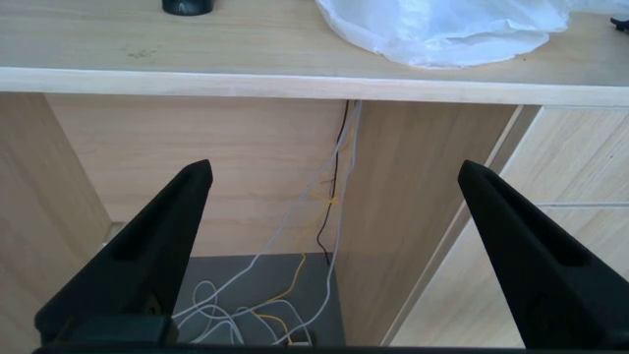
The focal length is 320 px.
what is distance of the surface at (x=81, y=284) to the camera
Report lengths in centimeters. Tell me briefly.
The surface at (x=81, y=284) sits about 7.4 centimeters away.
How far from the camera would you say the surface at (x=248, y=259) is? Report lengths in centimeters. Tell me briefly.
Approximately 121.7 centimeters.
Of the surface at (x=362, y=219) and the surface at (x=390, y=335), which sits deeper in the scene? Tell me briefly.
The farther one is the surface at (x=362, y=219).
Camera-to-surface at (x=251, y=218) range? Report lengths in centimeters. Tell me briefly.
Roughly 110.5 centimeters from the viewpoint.
